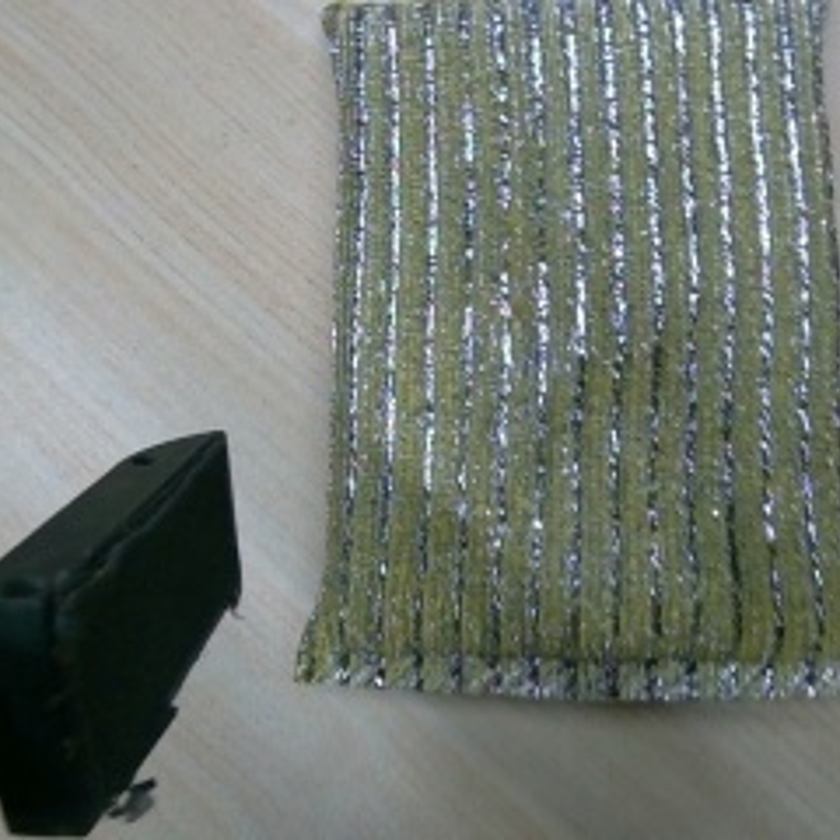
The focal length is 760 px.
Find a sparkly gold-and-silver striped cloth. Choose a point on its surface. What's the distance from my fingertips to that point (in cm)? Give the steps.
Where the fingertips would meet: at (548, 463), depth ~ 11.2 cm
Sparkly gold-and-silver striped cloth: at (589, 537), depth ~ 13.5 cm
Forward = object depth - fingertip depth = 13.5 - 11.2 = 2.3 cm
Right of the fingertips ~ 0.9 cm
Down from the fingertips ~ 1.4 cm
Total distance = sqrt(forward**2 + right**2 + down**2) = sqrt(2.3**2 + 0.9**2 + 1.4**2) = 2.8 cm
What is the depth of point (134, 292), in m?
0.15
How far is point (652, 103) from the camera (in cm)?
14.8
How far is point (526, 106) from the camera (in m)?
0.15
